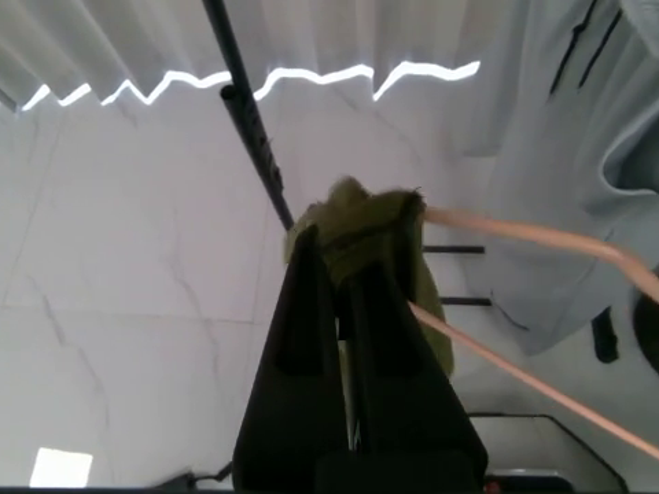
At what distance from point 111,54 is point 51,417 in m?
1.11

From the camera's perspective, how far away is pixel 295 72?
1488 mm

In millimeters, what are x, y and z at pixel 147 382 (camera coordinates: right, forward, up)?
(-488, 1153, -364)

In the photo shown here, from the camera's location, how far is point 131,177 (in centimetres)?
140.1

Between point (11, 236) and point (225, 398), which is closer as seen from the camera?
point (225, 398)

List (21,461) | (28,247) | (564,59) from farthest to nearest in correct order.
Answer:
(28,247), (21,461), (564,59)

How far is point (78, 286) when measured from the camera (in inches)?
49.93

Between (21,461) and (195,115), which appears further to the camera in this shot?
(195,115)

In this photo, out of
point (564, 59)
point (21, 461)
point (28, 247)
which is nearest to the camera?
point (564, 59)

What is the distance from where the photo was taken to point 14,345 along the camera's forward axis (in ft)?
3.96

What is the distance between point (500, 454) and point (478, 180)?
75.8 centimetres

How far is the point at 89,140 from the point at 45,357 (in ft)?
2.42

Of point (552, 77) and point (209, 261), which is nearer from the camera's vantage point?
point (552, 77)

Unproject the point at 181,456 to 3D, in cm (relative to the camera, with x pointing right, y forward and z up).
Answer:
(-37.1, 108.3, -52.7)

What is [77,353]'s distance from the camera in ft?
3.90

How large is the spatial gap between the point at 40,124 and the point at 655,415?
2.01 m

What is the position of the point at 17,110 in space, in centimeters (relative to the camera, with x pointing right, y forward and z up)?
(-114.8, 153.6, 50.4)

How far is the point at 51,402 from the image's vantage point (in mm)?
1139

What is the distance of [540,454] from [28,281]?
1.40 metres

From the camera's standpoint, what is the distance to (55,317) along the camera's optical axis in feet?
4.04

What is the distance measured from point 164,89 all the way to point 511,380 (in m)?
1.41

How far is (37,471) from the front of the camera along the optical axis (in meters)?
1.08

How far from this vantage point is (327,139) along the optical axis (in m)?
1.41
